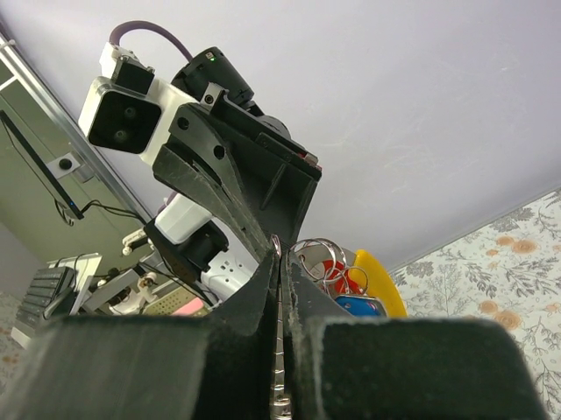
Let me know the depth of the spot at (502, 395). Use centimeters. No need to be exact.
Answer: Close to 3 cm.
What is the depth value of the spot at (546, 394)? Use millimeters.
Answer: 435 mm or so.
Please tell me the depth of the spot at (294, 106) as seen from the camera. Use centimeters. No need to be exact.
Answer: Approximately 71 cm.
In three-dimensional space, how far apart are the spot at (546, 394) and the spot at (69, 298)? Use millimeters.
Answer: Roughly 741 mm in a straight line.
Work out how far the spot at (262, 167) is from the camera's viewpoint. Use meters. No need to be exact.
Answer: It's roughly 0.22 m from the lens.
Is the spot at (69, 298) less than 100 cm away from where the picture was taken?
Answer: Yes.
